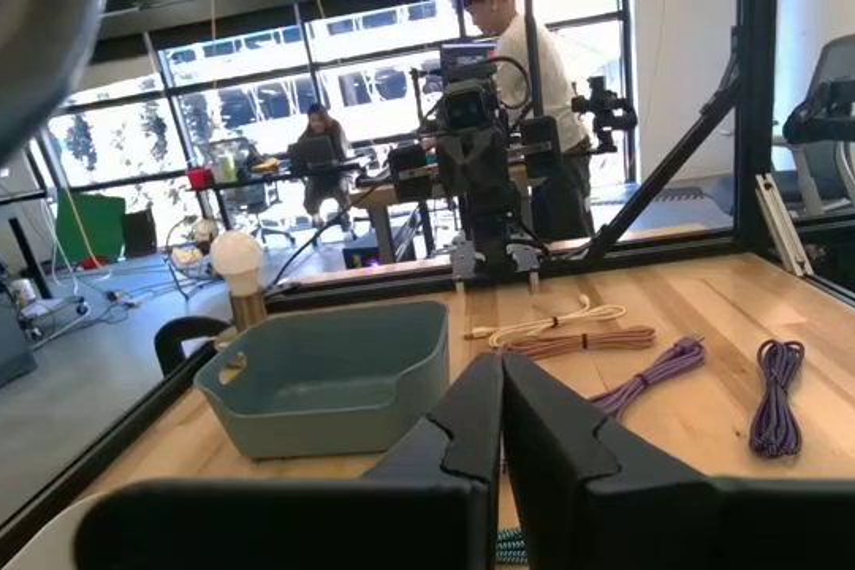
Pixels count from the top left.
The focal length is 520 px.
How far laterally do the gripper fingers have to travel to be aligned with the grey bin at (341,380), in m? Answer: 0.129 left
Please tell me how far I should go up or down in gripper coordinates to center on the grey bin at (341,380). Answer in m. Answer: 0.215 down
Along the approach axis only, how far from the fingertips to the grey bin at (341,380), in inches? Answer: 14.6
